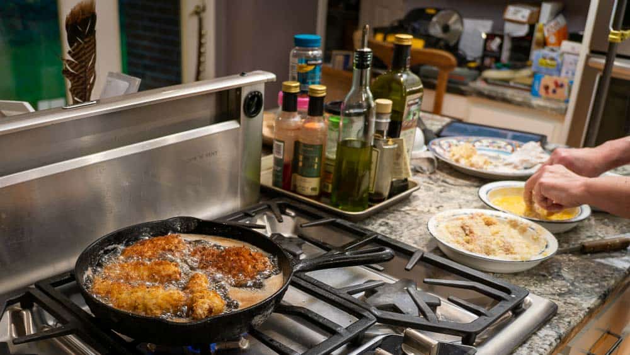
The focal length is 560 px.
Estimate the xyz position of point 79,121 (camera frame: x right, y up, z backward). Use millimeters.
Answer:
(-383, 91, -908)

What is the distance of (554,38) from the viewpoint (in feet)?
11.2

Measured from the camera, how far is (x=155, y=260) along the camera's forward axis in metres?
0.87

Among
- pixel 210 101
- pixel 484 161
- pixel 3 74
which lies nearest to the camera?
pixel 210 101

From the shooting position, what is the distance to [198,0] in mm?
3436

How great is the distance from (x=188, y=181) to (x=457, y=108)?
8.45 feet

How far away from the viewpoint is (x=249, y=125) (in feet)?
3.92

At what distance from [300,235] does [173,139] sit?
0.31 meters

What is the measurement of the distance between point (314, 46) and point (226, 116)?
0.29 m

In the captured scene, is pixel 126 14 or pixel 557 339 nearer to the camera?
pixel 557 339

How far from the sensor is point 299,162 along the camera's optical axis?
4.17 ft

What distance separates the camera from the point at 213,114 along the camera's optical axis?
1147 mm

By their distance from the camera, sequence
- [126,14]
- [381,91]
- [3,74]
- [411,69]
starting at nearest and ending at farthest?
[381,91]
[3,74]
[126,14]
[411,69]

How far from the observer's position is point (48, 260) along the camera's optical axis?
3.00 feet

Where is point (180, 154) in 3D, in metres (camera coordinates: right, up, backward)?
(-0.26, 0.05, -1.08)

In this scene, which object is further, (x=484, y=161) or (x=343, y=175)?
(x=484, y=161)

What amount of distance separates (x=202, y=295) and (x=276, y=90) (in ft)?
10.9

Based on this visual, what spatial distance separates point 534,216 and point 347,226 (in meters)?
0.49

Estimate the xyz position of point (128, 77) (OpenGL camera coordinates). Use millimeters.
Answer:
(-365, 196, -1094)

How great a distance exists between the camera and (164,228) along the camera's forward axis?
0.97m

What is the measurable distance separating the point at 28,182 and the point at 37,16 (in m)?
2.07

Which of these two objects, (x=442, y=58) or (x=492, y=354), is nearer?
(x=492, y=354)

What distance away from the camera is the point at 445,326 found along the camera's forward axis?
0.82m
